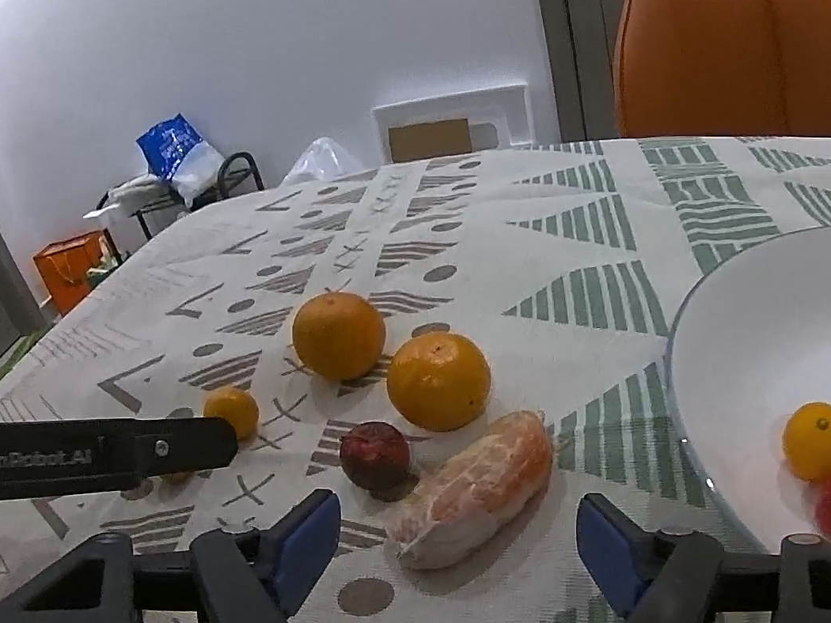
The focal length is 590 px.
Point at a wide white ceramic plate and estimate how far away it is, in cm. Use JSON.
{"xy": [796, 270], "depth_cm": 19.5}
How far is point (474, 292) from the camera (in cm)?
28.6
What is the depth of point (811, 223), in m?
0.278
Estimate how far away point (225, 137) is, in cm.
165.0
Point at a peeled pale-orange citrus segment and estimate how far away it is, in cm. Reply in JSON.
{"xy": [476, 492], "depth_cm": 16.6}
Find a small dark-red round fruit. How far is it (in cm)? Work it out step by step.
Pixel: (377, 456)
Edges: (339, 456), (409, 456)
Span in the image = 409 - 339 = 70 px
Real span ~ 2.4 cm
Distance from the camera = focal length * real span / span in the image = 590 * 2.4 / 70 = 20.2 cm
